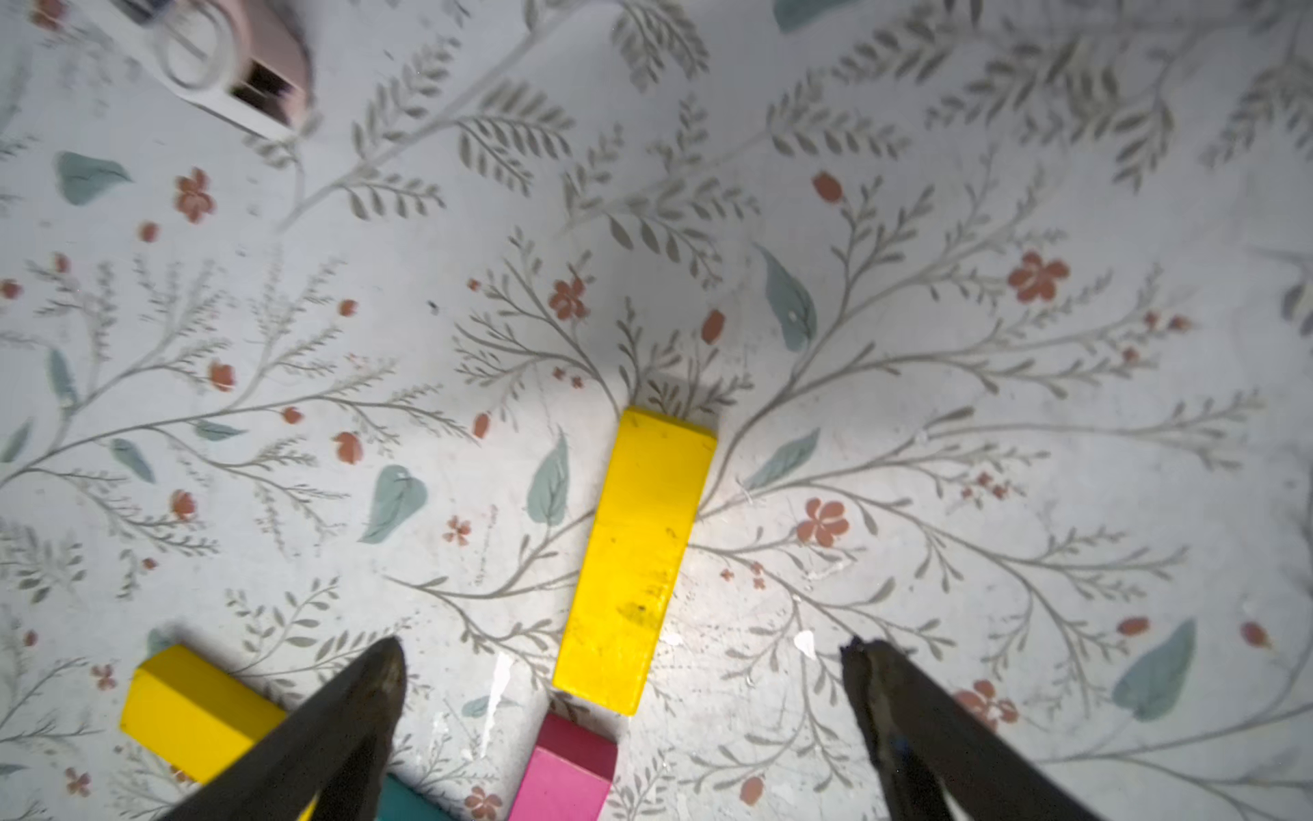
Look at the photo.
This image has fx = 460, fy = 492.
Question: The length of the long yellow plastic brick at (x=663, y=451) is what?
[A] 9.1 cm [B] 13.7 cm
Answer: [A]

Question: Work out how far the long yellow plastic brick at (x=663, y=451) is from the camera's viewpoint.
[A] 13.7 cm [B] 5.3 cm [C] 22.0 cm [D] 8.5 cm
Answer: [A]

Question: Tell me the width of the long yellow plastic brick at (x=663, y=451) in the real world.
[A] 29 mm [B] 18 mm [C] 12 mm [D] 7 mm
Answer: [A]

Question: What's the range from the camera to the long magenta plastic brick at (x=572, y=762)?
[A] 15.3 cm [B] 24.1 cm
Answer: [A]

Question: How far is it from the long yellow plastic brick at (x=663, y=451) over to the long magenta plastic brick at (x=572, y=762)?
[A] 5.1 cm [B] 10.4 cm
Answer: [B]

